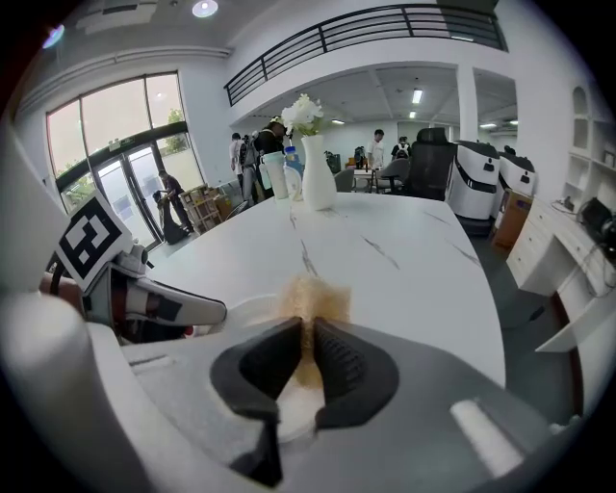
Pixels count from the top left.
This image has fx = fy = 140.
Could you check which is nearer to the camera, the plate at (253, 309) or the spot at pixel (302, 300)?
The spot at pixel (302, 300)
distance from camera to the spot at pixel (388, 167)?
Around 56 in
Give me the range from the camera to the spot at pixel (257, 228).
Around 15 in
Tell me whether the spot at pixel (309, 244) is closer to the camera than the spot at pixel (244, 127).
Yep
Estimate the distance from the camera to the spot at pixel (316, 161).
Around 14 in
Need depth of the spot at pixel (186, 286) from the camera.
Around 9 in
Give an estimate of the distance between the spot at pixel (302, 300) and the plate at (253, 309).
Around 4 in
